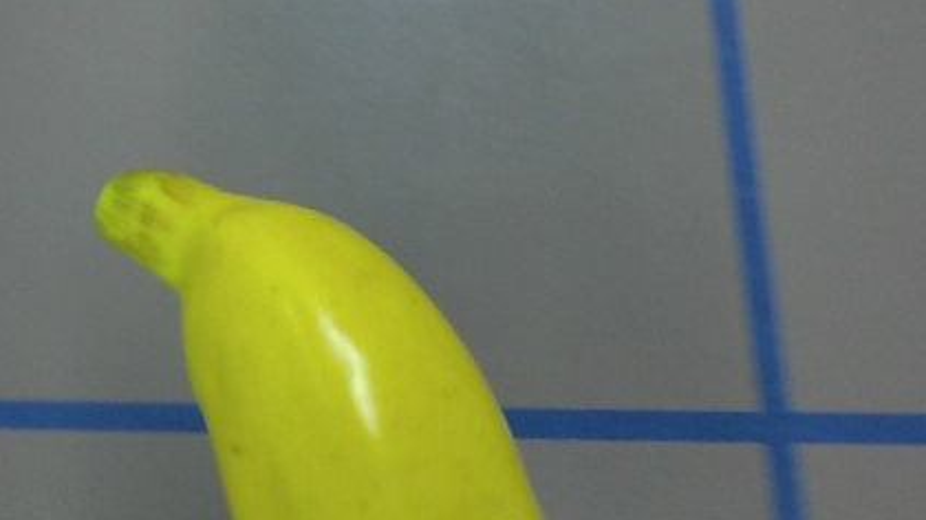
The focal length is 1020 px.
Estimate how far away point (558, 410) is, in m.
0.35
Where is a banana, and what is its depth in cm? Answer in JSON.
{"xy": [380, 496], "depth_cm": 12.3}
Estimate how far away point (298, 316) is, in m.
0.14
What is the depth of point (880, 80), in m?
0.38
